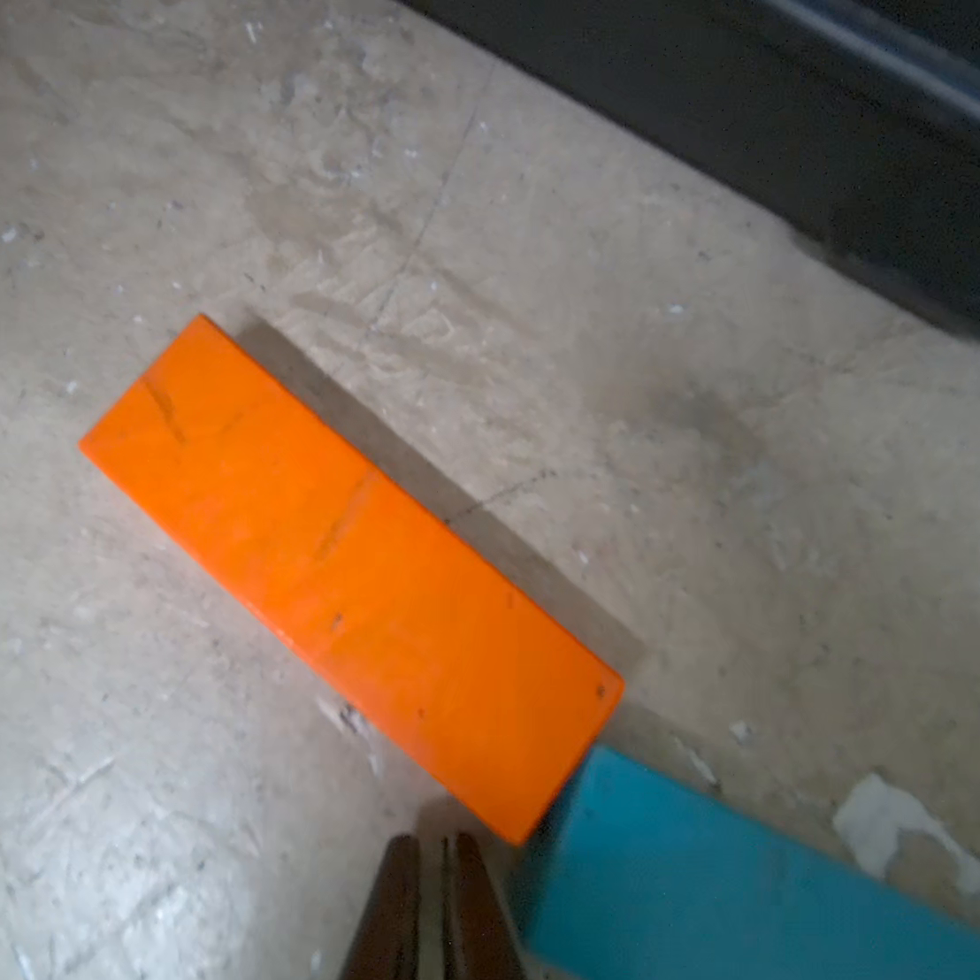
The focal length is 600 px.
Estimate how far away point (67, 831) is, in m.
0.10
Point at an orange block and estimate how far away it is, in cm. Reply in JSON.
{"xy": [410, 624], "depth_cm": 9.1}
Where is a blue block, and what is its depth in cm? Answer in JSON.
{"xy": [735, 934], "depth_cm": 8.5}
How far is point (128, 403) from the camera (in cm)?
9.5
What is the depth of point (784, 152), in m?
0.10
